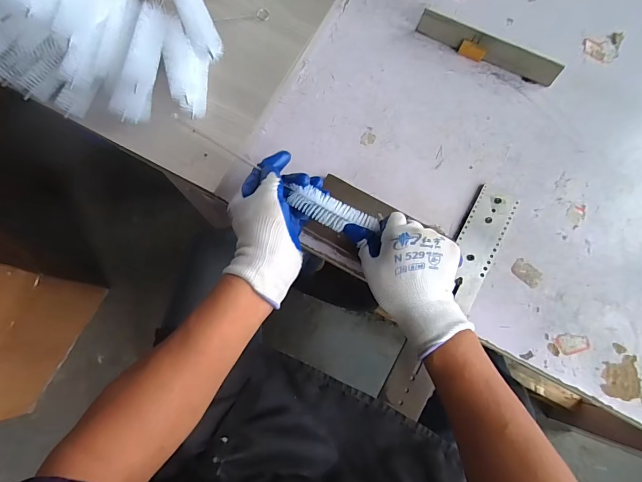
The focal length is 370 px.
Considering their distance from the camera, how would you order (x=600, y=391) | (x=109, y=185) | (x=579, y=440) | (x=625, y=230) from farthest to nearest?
(x=109, y=185), (x=579, y=440), (x=625, y=230), (x=600, y=391)

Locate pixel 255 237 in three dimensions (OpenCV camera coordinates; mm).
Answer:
(-65, -3, 357)

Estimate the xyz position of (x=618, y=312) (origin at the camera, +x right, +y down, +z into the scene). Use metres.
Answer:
(0.356, 0.086, 0.450)

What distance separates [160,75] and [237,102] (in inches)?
3.77

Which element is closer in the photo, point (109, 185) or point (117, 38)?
point (117, 38)

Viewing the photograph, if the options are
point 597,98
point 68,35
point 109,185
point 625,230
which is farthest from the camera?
point 109,185

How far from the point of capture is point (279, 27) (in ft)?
1.704

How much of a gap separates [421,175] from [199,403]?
0.373 meters

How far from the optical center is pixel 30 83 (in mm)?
448

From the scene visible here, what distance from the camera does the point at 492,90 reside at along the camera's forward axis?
1.720ft

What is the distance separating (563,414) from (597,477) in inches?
9.00

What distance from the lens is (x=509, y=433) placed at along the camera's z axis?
0.308 m

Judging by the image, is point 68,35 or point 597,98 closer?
point 68,35

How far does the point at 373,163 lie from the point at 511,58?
9.64 inches

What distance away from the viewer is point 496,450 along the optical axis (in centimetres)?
30.7

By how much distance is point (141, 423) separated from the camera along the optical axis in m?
0.303

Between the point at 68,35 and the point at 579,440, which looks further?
the point at 579,440

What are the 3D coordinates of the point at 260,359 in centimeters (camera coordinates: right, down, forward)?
(-8.4, 16.2, 49.5)

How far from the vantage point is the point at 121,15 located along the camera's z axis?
44.4cm

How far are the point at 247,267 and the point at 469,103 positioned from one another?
0.386 m

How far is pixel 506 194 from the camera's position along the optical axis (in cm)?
48.1

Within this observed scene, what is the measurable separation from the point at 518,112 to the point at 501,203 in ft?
0.463

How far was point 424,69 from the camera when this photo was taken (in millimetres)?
528
